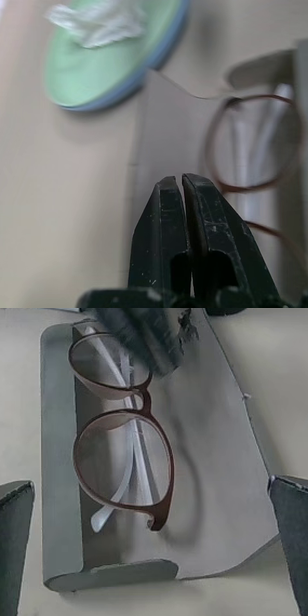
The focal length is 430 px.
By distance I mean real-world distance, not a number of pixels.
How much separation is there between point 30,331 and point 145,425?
4.28 inches

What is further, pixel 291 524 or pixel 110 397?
pixel 110 397

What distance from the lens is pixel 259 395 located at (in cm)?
25.0

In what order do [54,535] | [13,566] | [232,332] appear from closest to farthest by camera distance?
[13,566] → [54,535] → [232,332]

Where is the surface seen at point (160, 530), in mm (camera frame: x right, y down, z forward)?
(3, 32, 201)

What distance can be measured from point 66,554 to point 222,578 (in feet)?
0.237

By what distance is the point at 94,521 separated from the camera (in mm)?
189

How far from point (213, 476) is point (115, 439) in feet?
0.177

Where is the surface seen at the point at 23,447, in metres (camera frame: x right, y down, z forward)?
(-0.070, -0.008, 0.222)

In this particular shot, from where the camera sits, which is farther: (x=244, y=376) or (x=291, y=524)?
(x=244, y=376)

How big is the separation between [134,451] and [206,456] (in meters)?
0.038

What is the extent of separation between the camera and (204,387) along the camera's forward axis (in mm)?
244

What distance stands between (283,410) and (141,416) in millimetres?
83

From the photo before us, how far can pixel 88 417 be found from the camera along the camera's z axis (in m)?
0.222

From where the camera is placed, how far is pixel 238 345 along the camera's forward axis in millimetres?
271

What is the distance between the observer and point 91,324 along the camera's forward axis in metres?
0.231

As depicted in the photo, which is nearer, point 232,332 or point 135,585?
point 135,585

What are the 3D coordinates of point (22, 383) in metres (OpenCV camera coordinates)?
(-0.078, -0.047, 0.245)

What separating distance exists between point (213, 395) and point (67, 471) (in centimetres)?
10.0

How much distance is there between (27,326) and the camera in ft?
0.886

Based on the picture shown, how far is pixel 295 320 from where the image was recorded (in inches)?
11.30

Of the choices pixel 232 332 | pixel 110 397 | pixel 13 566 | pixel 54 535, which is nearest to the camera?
pixel 13 566

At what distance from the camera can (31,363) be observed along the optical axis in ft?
0.833
